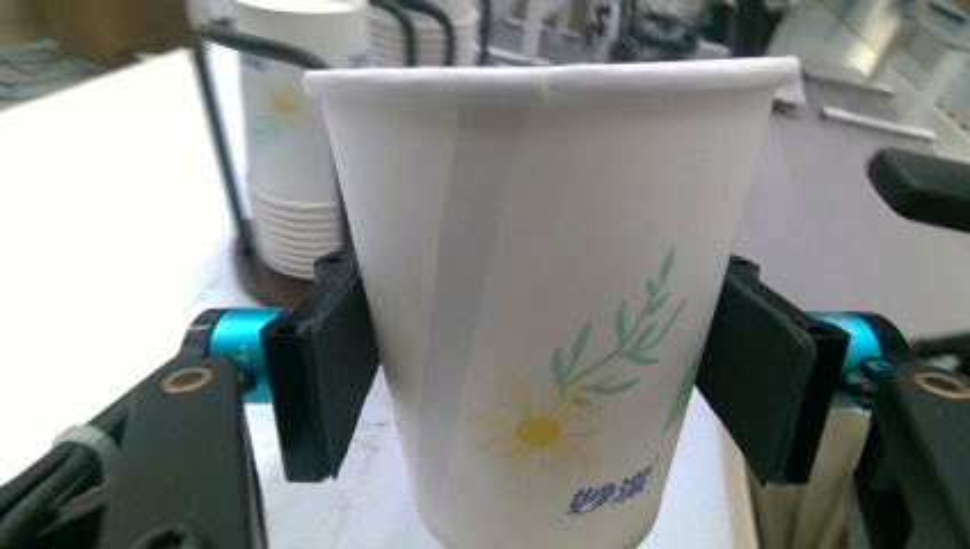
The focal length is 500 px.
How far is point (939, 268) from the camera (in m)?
1.522
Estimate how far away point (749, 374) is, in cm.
8.2
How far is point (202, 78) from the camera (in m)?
0.202
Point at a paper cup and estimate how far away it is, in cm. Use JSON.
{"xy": [561, 174], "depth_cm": 6.0}
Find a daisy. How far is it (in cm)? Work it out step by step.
Location: (534, 435)
Endpoints: (474, 428), (591, 428)
Apparent size = 591 - 474 = 117 px
True size ≈ 1.9 cm
Depth = focal length · true size / apparent size = 500 · 1.9 / 117 = 8.1 cm
